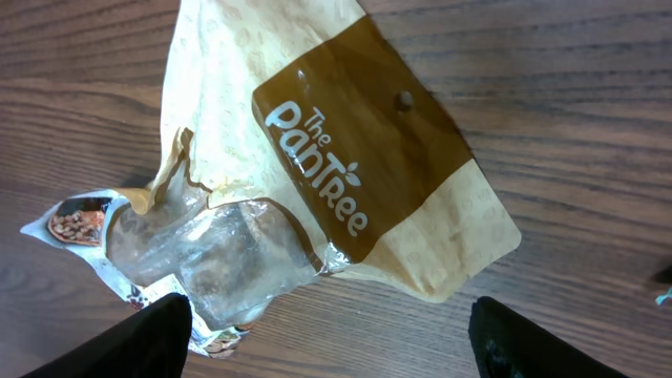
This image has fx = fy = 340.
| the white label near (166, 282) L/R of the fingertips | left |
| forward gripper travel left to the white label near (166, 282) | 6 cm |
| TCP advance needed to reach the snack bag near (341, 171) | 5 cm |
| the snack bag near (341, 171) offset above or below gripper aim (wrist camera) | up by 2 cm |
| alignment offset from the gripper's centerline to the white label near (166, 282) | left by 8 cm, then down by 4 cm |
